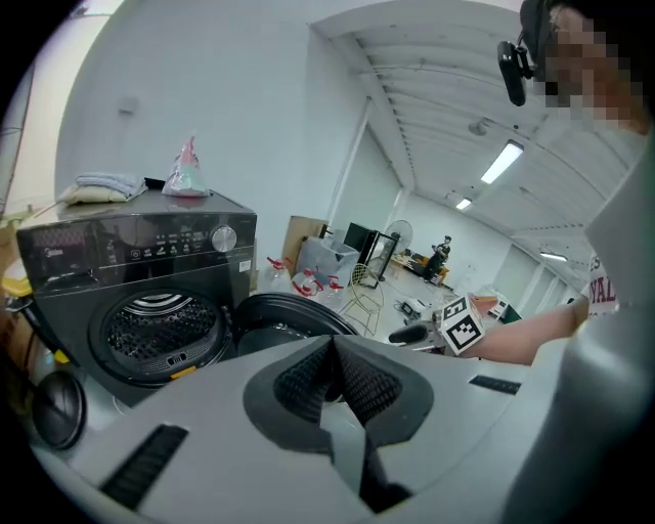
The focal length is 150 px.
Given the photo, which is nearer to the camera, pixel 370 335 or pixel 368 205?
pixel 370 335

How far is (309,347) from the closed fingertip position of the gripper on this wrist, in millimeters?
28

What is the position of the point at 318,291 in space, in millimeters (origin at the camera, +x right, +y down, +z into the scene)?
(-68, 202, 991)

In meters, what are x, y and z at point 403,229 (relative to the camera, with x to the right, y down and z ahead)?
(2.052, -0.845, 3.957)

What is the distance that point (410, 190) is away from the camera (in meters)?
4.881

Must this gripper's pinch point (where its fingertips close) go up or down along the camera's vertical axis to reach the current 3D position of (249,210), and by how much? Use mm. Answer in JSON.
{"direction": "up", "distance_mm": 195}

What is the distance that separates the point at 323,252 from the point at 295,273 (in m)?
0.469

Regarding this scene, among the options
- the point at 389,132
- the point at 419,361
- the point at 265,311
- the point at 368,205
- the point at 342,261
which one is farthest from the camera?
the point at 368,205

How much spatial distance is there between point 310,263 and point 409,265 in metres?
3.975

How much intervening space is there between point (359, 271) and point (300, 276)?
58.45 inches

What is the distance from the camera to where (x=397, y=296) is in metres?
2.799

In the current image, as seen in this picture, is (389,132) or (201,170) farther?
(389,132)

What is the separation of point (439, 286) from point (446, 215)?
2.392m

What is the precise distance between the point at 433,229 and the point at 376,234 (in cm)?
364.0

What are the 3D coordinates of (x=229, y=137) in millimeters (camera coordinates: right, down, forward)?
(-603, -746, 688)

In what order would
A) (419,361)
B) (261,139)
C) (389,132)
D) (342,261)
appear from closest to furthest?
(419,361)
(261,139)
(342,261)
(389,132)

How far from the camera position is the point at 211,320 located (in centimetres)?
43.1

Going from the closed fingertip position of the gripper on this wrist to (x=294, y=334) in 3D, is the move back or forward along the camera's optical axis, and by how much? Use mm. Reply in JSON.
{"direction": "forward", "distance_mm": 231}

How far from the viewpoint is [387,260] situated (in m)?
2.636

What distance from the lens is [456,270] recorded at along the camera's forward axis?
4302 mm

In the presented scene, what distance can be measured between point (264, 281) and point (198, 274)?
77.2 centimetres

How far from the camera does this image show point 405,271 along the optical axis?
4428 millimetres

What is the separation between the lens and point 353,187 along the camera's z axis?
87.82 inches

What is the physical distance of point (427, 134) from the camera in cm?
185.5

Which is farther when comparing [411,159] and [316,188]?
[411,159]

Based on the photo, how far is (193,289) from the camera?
30.9 cm

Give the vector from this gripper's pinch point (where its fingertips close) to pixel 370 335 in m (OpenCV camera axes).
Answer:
(0.474, 0.812, 1.532)
